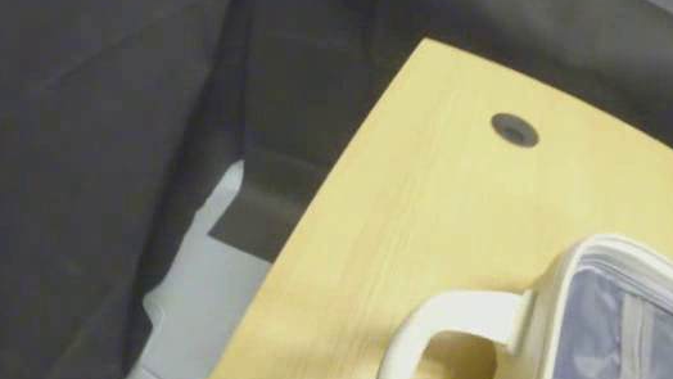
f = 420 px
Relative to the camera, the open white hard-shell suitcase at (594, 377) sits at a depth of 197 millimetres.
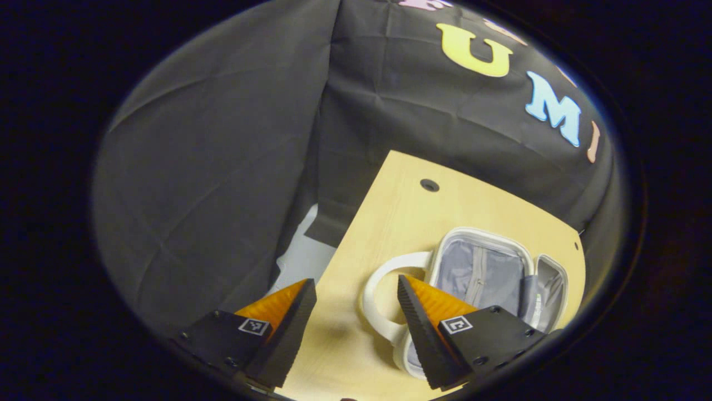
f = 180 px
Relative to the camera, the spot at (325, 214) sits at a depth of 1382 millimetres.
